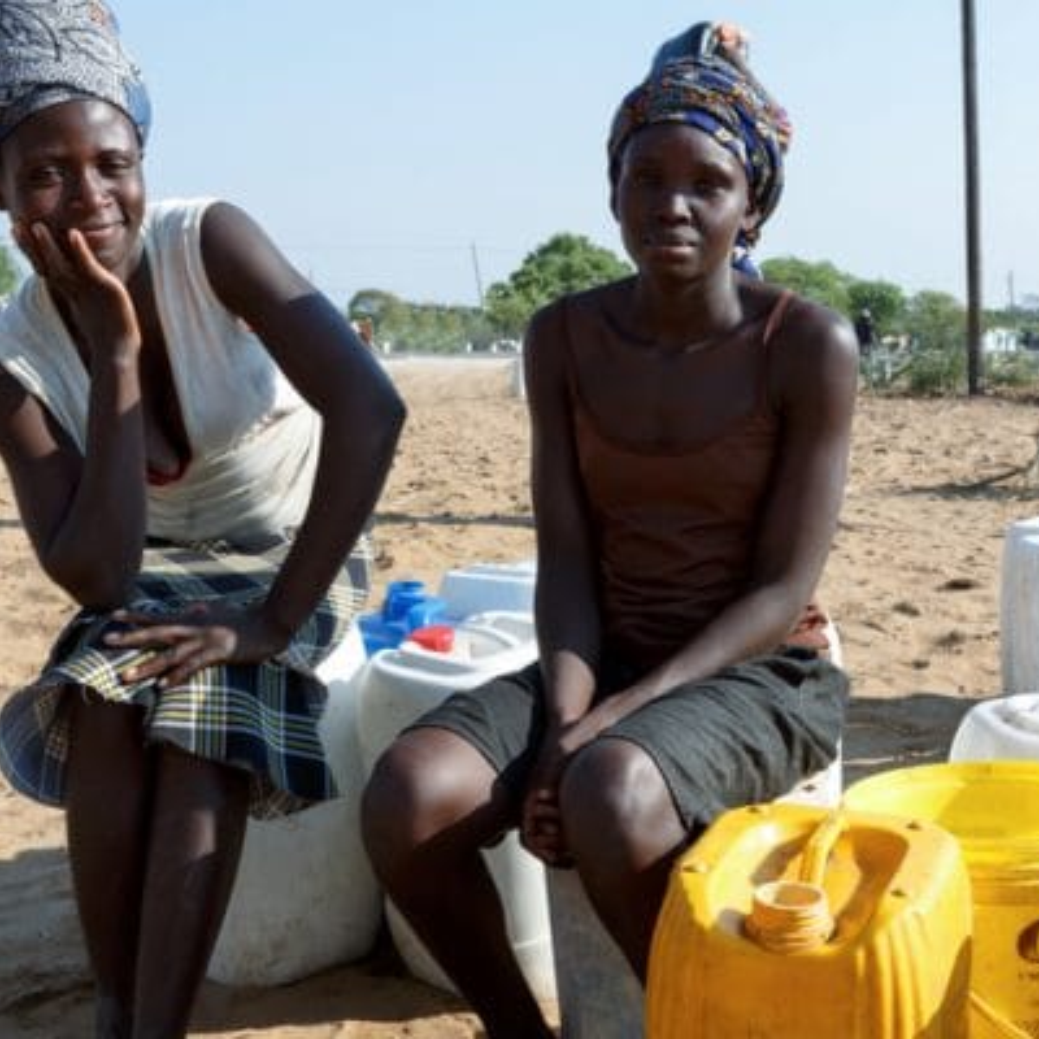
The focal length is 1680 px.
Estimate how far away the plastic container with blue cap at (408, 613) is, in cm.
318.8
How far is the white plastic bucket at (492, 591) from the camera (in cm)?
330.3
